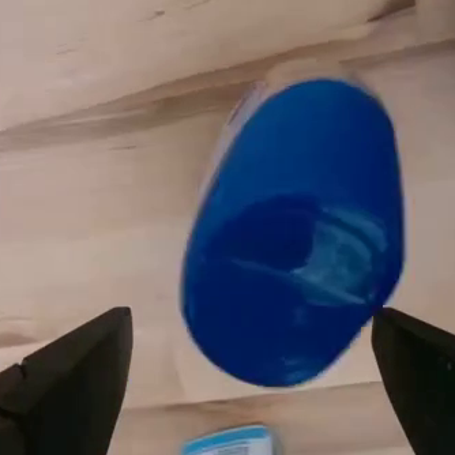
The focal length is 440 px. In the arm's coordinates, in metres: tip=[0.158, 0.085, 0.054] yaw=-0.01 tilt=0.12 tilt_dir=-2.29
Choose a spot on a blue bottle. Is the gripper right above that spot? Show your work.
Blue bottle: pixel (294, 224)
Going straight down, the gripper lands at: (258, 323)
Gap right in the picture ~ 0.006 m
Gap up in the picture ~ 0.033 m
Picture right, in the arm's axes = (cos(yaw), sin(yaw)) = (cos(-0.01), sin(-0.01)) = (1.000, -0.010)
Picture up, in the arm's axes = (-sin(yaw), cos(yaw)) = (0.010, 1.000)
Move = gap right * picture right + gap up * picture up = 0.006 * (1.000, -0.010) + 0.033 * (0.010, 1.000) = (0.006, 0.033) m
Goal = tip + move = (0.158, 0.085) + (0.006, 0.033) = (0.164, 0.118) m
Distance to move = sqrt(0.006**2 + 0.033**2) = 0.034 m
Lined up (within 0.02 m)? 0.034 >= 0.02, so no
